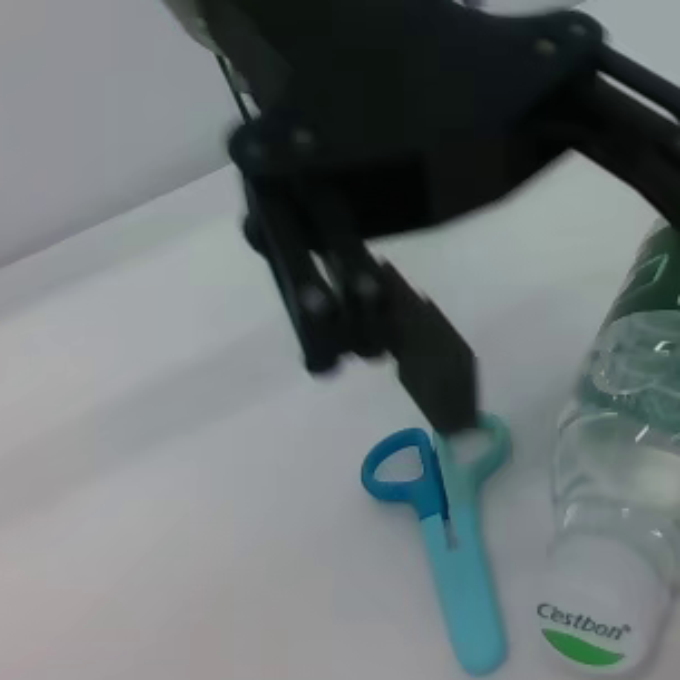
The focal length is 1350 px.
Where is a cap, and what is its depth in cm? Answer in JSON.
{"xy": [600, 607], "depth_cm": 32.7}
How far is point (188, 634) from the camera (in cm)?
43.2
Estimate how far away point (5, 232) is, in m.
0.803
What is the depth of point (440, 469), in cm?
45.5
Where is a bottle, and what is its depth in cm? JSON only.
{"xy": [669, 413], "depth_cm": 36.9}
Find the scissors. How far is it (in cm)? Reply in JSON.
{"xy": [442, 496], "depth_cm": 43.9}
